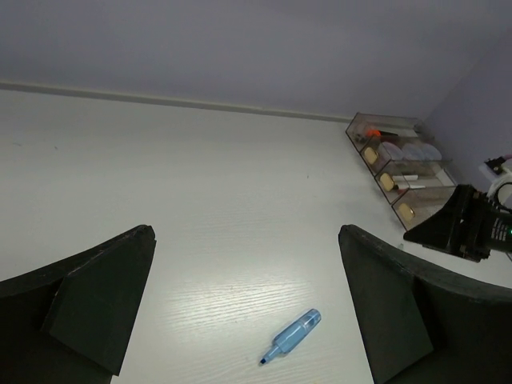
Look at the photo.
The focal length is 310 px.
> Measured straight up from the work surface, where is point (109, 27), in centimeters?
11.6 centimetres
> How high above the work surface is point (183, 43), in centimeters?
11.1 centimetres
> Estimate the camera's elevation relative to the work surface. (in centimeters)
43.0 centimetres
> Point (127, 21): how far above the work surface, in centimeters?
13.3 centimetres
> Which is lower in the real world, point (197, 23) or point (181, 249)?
point (181, 249)
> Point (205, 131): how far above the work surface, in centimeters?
0.0 centimetres
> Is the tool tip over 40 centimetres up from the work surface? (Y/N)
N
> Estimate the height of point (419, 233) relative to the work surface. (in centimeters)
11.5 centimetres
